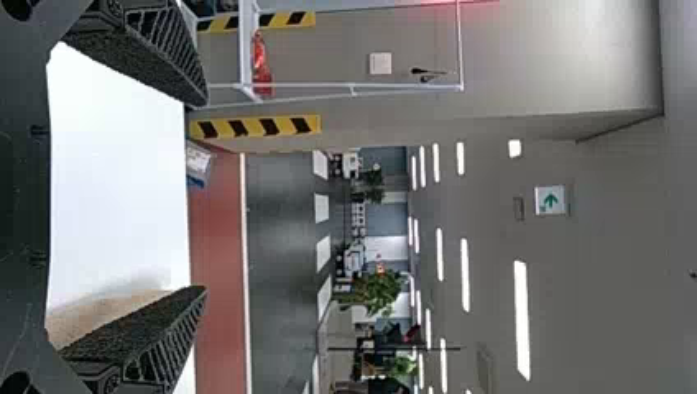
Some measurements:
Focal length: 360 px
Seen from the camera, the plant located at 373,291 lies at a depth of 8.53 metres.
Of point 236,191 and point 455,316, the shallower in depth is point 236,191.
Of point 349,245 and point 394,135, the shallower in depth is point 394,135.
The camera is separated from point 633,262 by 2.20 metres.
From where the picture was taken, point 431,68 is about 2.03 metres away.
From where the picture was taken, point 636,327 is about 2.19 metres away.
